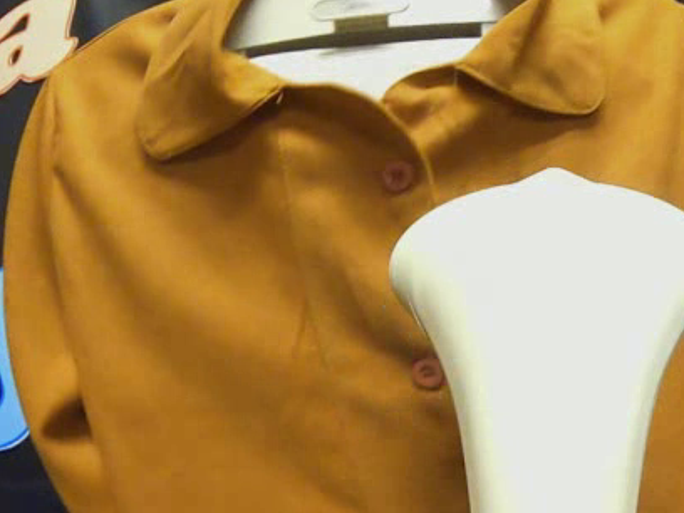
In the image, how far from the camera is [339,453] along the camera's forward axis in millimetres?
247

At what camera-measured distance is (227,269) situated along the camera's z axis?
0.858ft

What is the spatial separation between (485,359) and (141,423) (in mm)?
207

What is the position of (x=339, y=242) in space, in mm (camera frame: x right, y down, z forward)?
(-2, -8, 255)

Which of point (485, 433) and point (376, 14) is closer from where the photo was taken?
point (485, 433)

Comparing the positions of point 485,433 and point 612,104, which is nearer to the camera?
point 485,433

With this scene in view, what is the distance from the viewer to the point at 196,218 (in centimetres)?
26.4

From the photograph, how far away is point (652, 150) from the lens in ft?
0.77

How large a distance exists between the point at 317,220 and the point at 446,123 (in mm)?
78

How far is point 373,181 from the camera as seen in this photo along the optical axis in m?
0.25

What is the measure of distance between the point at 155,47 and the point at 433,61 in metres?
0.16

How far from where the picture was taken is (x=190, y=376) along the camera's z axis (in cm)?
25.8

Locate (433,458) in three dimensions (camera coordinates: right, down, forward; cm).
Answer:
(3.9, 10.8, 24.0)

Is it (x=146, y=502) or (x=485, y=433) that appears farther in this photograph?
(x=146, y=502)

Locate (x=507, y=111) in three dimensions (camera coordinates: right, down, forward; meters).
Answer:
(0.073, -0.082, 0.249)

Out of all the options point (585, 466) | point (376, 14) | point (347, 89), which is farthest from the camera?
point (376, 14)

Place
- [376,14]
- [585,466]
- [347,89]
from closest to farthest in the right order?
[585,466] < [347,89] < [376,14]

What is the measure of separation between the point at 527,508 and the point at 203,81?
24.3cm

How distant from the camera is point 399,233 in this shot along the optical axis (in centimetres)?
25.2

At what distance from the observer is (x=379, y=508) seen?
0.789 feet

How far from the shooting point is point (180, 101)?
25.8 cm

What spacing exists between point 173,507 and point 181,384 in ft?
0.24

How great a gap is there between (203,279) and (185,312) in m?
0.02
